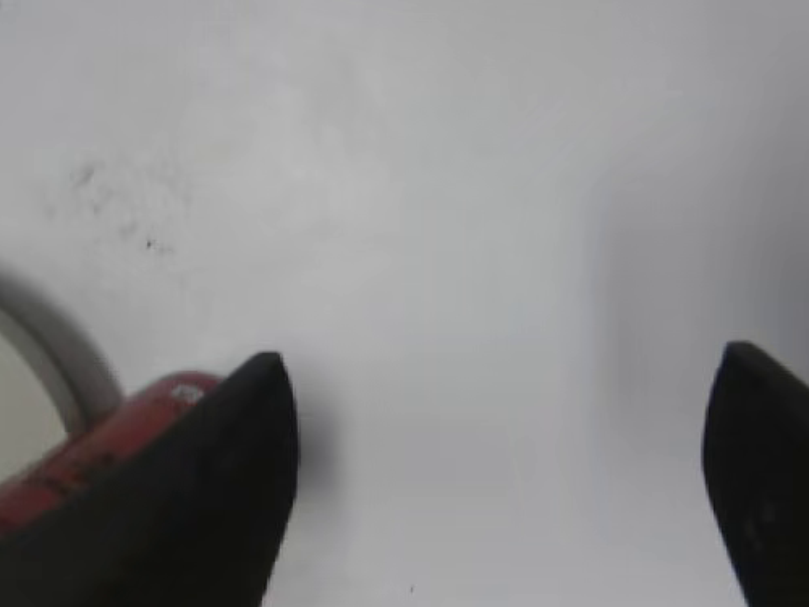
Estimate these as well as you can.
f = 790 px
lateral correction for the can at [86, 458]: Left.
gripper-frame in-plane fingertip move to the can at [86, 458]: Left by 13.2 centimetres, then down by 9.4 centimetres.
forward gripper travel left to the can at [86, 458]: 10.9 centimetres.
